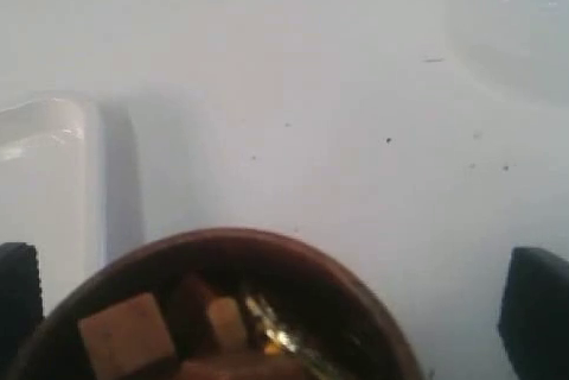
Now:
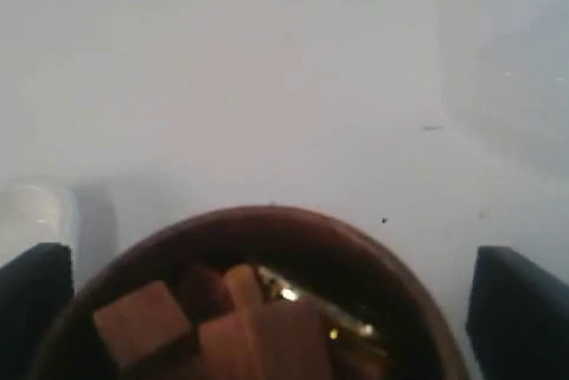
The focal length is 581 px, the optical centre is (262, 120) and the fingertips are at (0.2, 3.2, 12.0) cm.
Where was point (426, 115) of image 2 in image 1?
[429, 48]
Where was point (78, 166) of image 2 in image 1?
[99, 87]
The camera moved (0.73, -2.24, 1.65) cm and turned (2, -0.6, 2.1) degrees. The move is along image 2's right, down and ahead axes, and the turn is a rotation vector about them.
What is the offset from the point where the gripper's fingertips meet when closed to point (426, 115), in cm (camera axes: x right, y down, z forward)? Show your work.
Match in image 1: (429, 48)
Lens distortion: small
Without the rotation = (429, 48) rotated by (-2, 0.6, -2.1) degrees = (433, 62)
Shift in y = 62 - 115 = -53 px
Pixels from centre = 62 - 120 = -58 px
Depth = (focal length * move down - pixels from centre * move ahead) / shift = (581 * (-2.24) - (-58) * 1.65) / (-53) = (-1301.44 - (-95.7)) / (-53) = -1205.74 / (-53) = 22.7 cm
Right of the camera = (x - centre x) * depth / focal length = (426 - 262) * 22.7 / 581 = 6.4 cm
Down from the camera = (y - centre y) * depth / focal length = (115 - 120) * 22.7 / 581 = -0.2 cm
Offset = (right, down, depth) - fingertips = (6.4, -0.2, 22.7) - (0.2, 3.2, 12.0) = (6.2, -3.4, 10.7) cm
Would closing now pinch that exact spot? no
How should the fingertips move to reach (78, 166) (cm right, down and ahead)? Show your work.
Match in image 1: (99, 87)
Lens distortion: small
Without the rotation = (99, 87) rotated by (-2, 0.6, -2.1) degrees = (105, 113)
Shift in y = 113 - 166 = -53 px
Pixels from centre = 113 - 120 = -7 px
Depth = (focal length * move down - pixels from centre * move ahead) / shift = (581 * (-2.24) - (-7) * 1.65) / (-53) = (-1301.44 - (-11.55)) / (-53) = -1289.89 / (-53) = 24.3 cm
Right of the camera = (x - centre x) * depth / focal length = (78 - 262) * 24.3 / 581 = -7.7 cm
Down from the camera = (y - centre y) * depth / focal length = (166 - 120) * 24.3 / 581 = 1.9 cm
Offset = (right, down, depth) - fingertips = (-7.7, 1.9, 24.3) - (0.2, 3.2, 12.0) = (-7.9, -1.3, 12.3) cm
Would closing now pinch that exact spot? no
